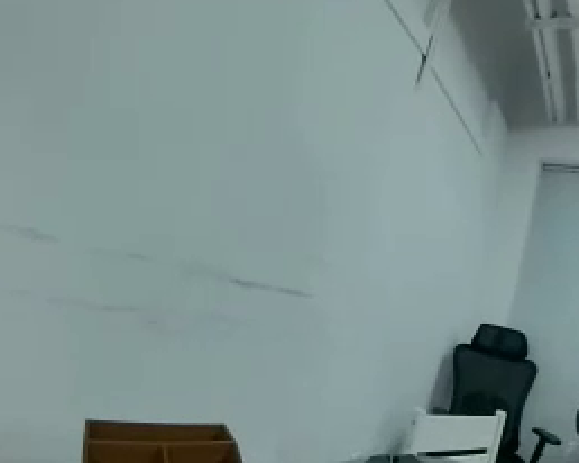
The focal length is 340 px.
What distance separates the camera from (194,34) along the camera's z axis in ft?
2.420

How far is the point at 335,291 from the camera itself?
1.111 meters

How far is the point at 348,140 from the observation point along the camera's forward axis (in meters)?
1.093

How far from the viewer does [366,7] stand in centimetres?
108.0

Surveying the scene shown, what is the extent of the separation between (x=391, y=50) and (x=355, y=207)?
61.9 centimetres

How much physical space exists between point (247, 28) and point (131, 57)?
0.295 meters

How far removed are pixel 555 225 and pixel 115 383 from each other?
2.462 metres

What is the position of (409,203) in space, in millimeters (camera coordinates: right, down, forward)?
(491, -128, 1364)

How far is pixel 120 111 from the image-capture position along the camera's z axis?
0.666 meters

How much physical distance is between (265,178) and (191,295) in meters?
0.341

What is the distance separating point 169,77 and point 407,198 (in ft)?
3.215

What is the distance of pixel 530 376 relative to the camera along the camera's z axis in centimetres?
149.4

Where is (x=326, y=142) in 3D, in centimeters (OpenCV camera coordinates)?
(10.4, -26.7, 102.7)

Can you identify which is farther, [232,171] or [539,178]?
[539,178]

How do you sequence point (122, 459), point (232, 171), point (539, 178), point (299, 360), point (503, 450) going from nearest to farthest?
1. point (122, 459)
2. point (232, 171)
3. point (299, 360)
4. point (503, 450)
5. point (539, 178)

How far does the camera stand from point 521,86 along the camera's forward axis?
2272 mm

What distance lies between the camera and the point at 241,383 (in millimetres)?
887

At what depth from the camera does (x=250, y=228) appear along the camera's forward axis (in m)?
0.885

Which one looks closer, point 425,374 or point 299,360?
point 299,360

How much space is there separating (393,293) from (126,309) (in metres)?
1.012

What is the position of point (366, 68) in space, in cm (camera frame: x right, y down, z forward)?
(23.7, -56.1, 111.3)

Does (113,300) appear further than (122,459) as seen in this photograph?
Yes

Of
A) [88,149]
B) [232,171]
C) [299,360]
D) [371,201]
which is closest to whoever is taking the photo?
[88,149]
